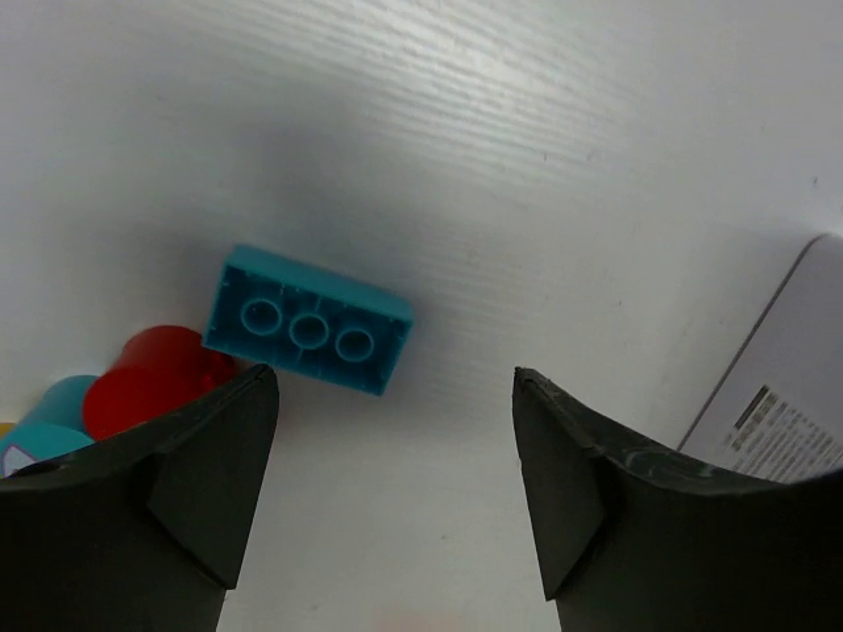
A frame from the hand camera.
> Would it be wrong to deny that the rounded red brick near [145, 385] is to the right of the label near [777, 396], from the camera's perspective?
no
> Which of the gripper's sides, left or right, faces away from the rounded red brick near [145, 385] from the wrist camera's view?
right
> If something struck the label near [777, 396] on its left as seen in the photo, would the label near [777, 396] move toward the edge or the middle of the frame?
the edge
